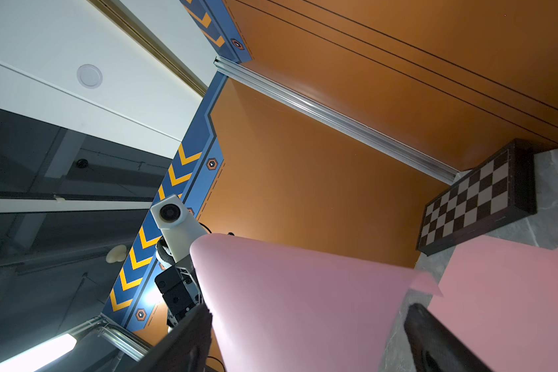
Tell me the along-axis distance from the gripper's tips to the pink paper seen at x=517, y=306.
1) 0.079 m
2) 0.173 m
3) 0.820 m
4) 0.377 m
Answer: 2)
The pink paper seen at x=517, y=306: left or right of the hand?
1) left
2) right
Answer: 2)
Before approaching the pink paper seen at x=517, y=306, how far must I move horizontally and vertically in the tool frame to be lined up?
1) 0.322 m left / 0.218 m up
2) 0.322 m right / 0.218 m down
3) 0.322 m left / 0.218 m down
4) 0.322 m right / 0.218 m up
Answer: 2)
